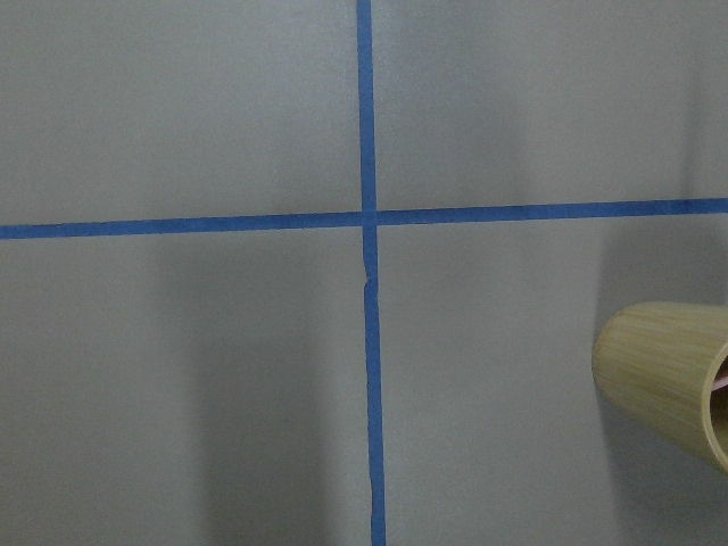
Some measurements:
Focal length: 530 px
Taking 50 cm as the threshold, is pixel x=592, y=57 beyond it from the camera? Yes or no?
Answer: No.
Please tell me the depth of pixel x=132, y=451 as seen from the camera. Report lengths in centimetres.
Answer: 37.1
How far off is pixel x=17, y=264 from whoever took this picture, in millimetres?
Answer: 373
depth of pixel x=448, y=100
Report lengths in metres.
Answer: 0.360
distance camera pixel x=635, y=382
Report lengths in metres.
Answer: 0.294
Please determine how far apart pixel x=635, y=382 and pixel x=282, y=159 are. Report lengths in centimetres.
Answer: 26.1
